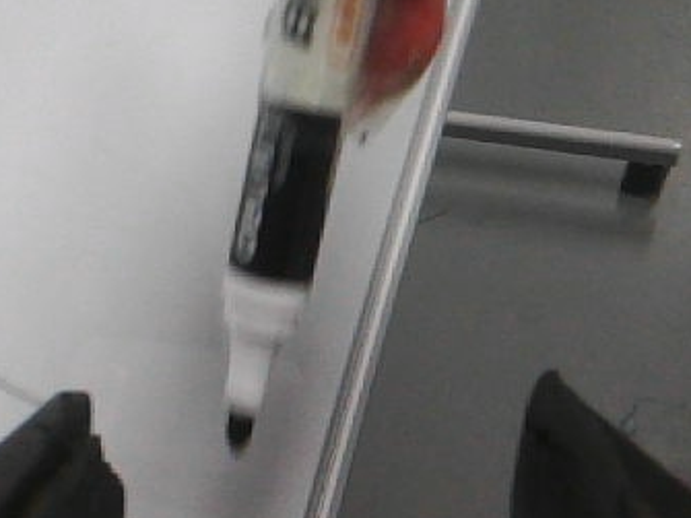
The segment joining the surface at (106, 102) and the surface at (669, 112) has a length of 133 cm.
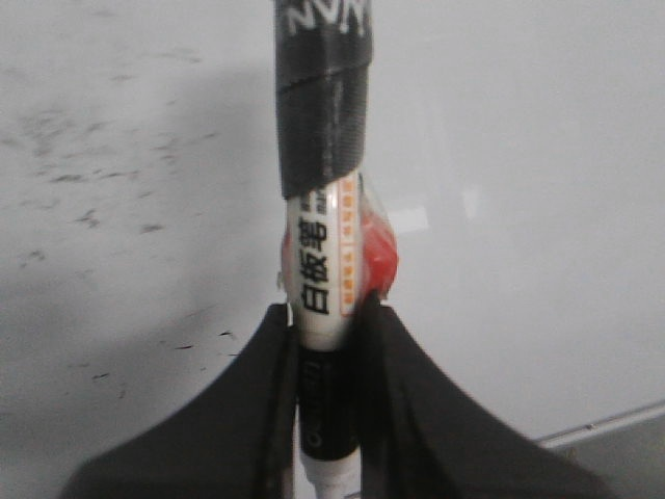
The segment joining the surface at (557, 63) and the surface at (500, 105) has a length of 3 cm.
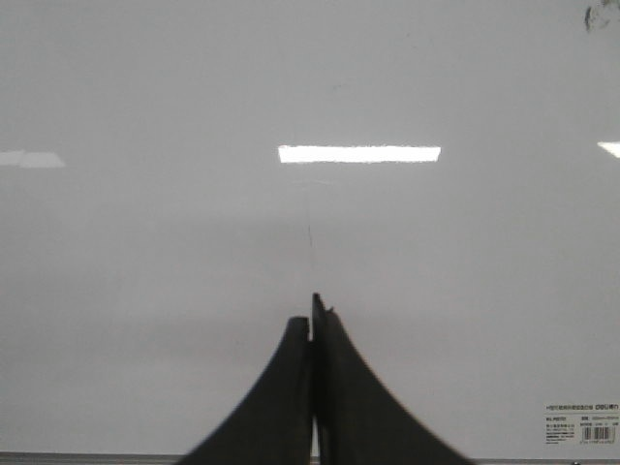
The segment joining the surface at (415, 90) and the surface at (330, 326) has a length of 23 cm.
